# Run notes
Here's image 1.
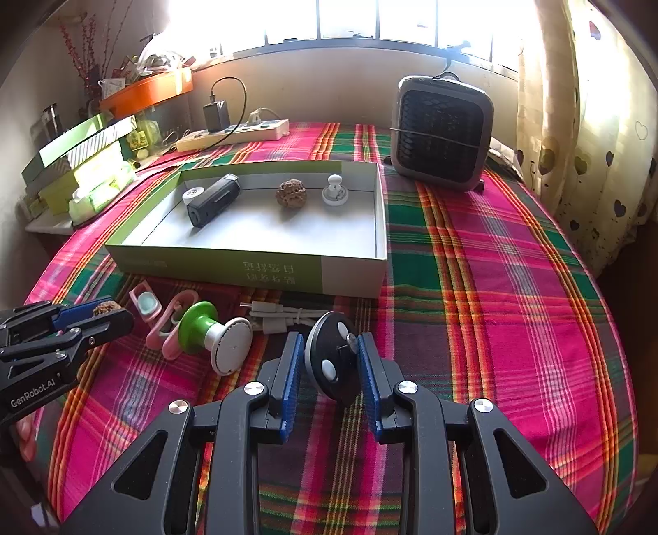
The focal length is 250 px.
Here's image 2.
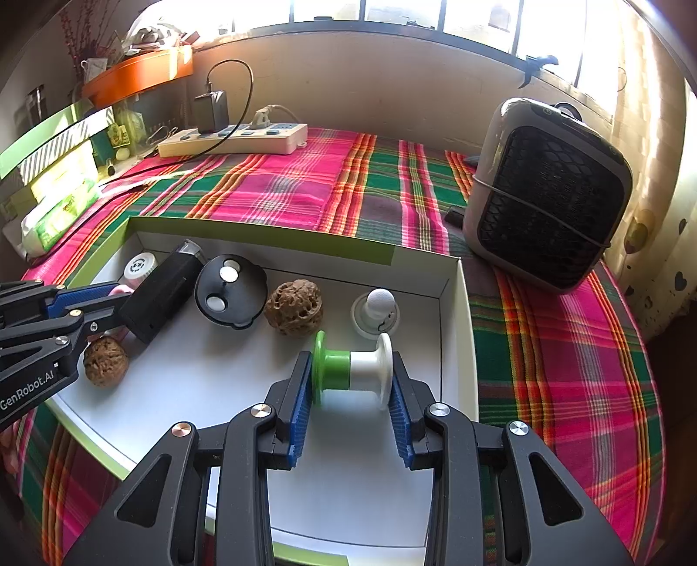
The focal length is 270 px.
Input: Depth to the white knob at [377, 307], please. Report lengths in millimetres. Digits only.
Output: 119
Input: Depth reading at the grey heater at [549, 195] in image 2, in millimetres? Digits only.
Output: 128
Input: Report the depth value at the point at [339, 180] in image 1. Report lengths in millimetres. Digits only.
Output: 216
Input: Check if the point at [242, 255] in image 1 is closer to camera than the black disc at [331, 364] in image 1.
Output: No.
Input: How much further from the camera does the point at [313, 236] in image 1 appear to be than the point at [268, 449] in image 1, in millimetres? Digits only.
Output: 106
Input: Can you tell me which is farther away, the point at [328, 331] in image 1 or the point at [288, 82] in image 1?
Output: point at [288, 82] in image 1
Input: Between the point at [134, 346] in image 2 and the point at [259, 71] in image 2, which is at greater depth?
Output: point at [259, 71] in image 2
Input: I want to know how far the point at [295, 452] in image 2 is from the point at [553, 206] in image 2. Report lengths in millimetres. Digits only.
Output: 191
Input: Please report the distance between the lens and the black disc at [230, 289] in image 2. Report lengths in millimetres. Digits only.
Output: 136
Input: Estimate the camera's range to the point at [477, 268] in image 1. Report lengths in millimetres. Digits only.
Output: 181
